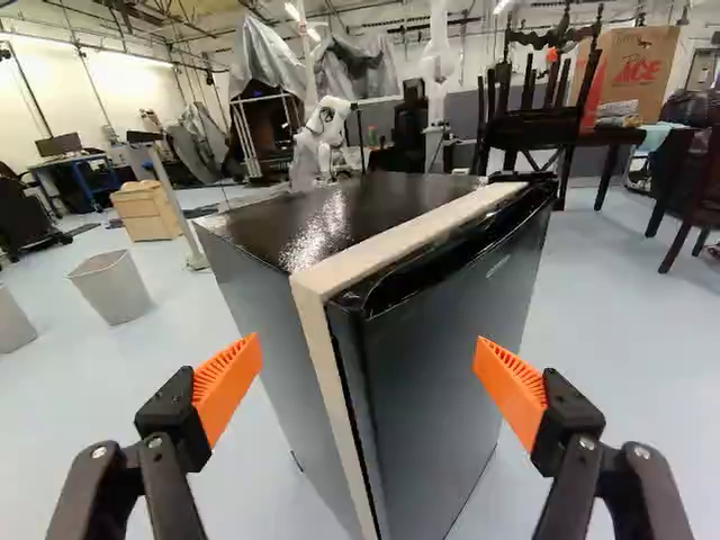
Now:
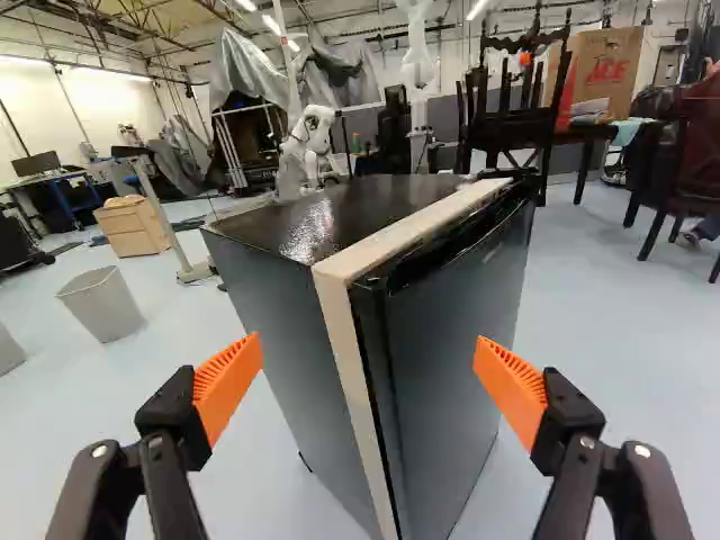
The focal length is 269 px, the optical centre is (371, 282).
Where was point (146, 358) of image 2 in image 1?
[151, 343]
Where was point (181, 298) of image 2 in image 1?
[191, 285]
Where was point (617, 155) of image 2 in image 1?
[642, 161]
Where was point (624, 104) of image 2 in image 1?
[654, 107]
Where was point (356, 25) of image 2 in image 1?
[378, 15]
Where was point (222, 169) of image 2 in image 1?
[238, 158]
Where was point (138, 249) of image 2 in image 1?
[152, 233]
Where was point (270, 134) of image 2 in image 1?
[286, 124]
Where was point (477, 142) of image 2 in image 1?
[496, 140]
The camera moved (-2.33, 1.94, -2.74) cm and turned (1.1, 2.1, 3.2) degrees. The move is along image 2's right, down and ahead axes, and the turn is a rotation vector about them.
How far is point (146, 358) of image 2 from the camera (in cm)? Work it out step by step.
In image 1: (151, 343)
Lens distortion: small
With the camera's turn undone = (151, 343) rotated by (-1.1, -2.1, -3.2) degrees = (137, 363)
Parallax in x = 137 - 146 = -9 px, too small to triangulate
Depth ≈ 149.6 cm
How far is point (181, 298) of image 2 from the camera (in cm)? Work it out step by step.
In image 1: (191, 285)
Lens distortion: small
With the camera's turn undone = (191, 285) rotated by (-1.1, -2.1, -3.2) degrees = (177, 301)
Parallax in x = 177 - 181 = -4 px, too small to triangulate
Depth ≈ 206.5 cm
